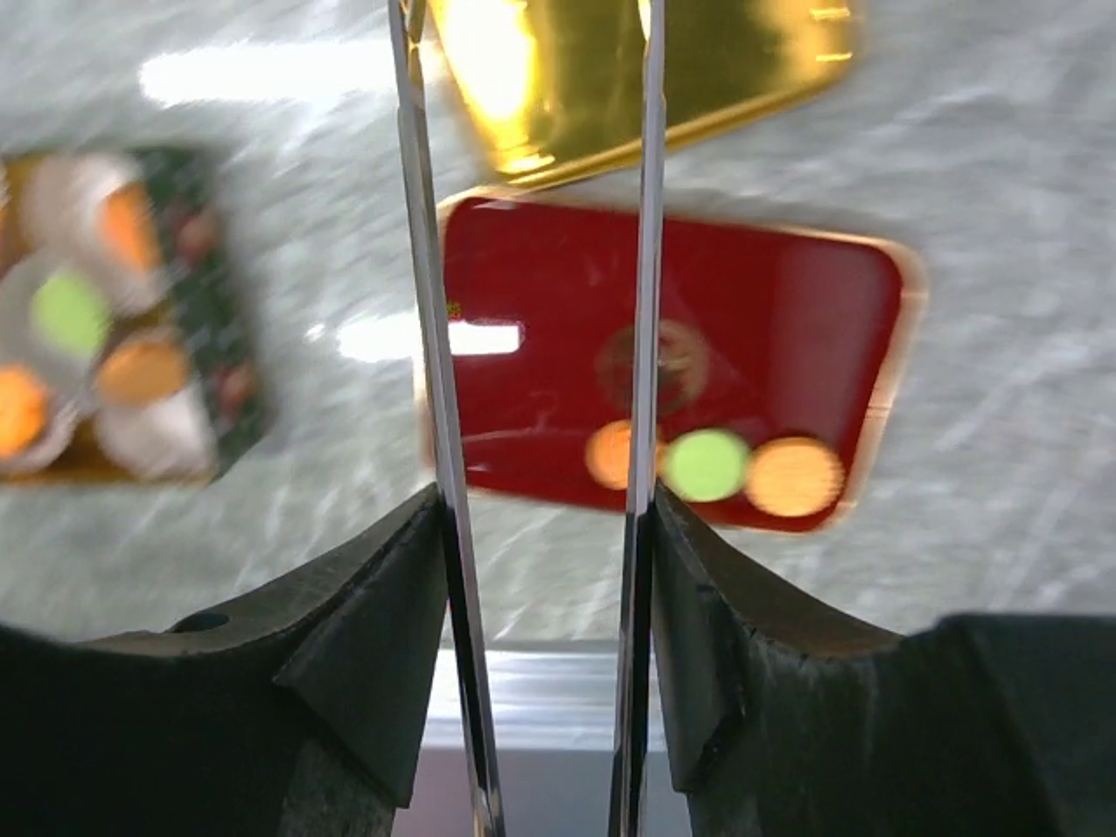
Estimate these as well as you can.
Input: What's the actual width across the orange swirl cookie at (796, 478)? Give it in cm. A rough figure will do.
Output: 5 centimeters.
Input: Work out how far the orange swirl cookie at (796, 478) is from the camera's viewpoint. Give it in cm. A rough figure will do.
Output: 38 centimeters.
